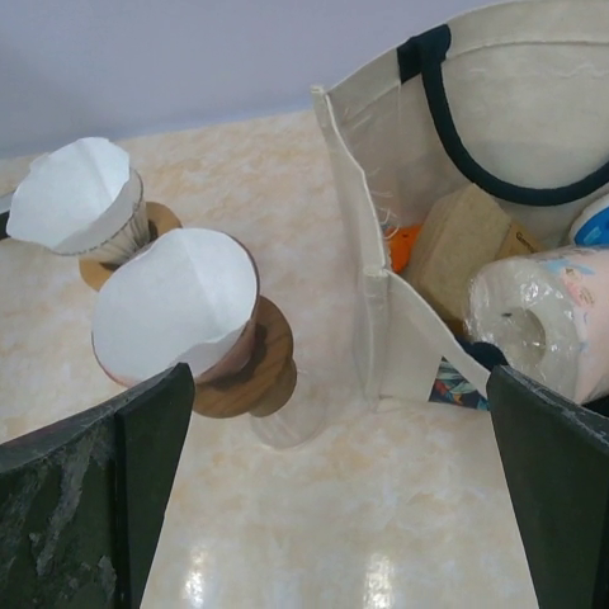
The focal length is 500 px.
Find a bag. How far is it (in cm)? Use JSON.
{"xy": [556, 78], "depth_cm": 34.4}
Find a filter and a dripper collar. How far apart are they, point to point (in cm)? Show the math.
Filter: at (175, 305), depth ~ 33.4 cm
Dripper collar: at (274, 362), depth ~ 35.3 cm
Difference across the image ~ 7.5 cm
Depth difference = 35.3 - 33.4 = 1.9 cm
Distance = sqrt(difference across the image**2 + depth difference**2) = sqrt(7.5**2 + 1.9**2) = 7.7 cm
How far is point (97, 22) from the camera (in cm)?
63.3
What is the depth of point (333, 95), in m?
0.304
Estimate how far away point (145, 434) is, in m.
0.112
